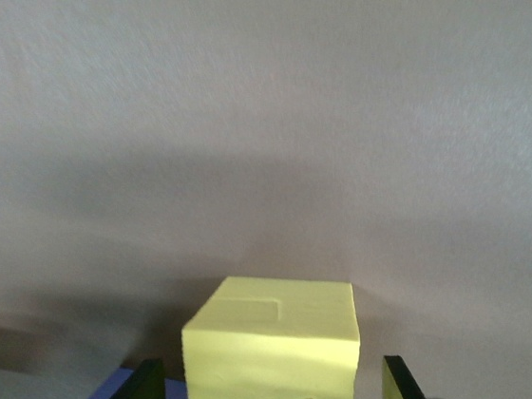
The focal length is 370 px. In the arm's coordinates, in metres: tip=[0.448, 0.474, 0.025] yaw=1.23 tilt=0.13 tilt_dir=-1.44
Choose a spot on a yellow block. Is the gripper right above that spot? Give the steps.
Yellow block: pixel (272, 380)
Going straight down, the gripper lands at: (273, 363)
Offset right in the picture ≈ 0.007 m
Offset up in the picture ≈ 0.015 m (measured in the arm's xy plane; from this camera angle, the point appears below the landing spot)
Picture right, in the arm's axes = (cos(yaw), sin(yaw)) = (cos(1.23), sin(1.23)) = (0.334, 0.942)
Picture up, in the arm's axes = (-sin(yaw), cos(yaw)) = (-0.942, 0.334)
Move = offset right * picture right + offset up * picture up = 0.007 * (0.334, 0.942) + 0.015 * (-0.942, 0.334) = (-0.012, 0.012) m
Goal = tip + move = (0.448, 0.474) + (-0.012, 0.012) = (0.436, 0.486) m
Distance to move = sqrt((-0.012)^2 + 0.012^2) = 0.017 m
Lined up (within 0.02 m)? 0.017 < 0.02, so yes
